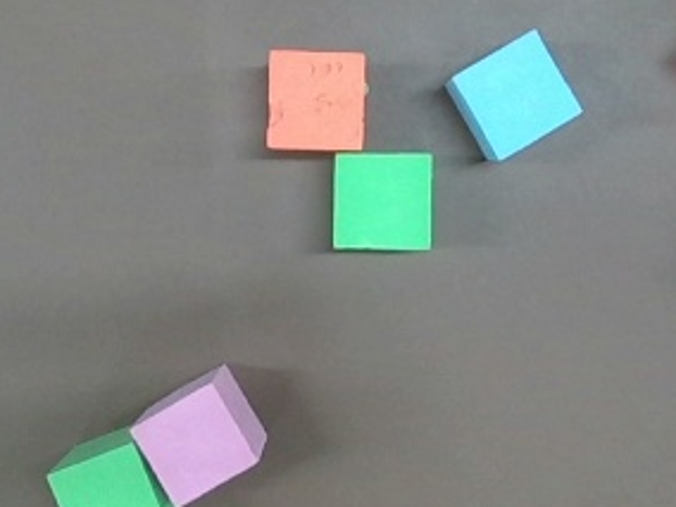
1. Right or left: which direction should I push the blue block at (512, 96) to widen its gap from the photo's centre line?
Right.
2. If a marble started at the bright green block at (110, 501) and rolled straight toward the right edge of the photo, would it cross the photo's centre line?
Yes.
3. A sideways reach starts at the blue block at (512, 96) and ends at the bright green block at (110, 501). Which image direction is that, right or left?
Left.
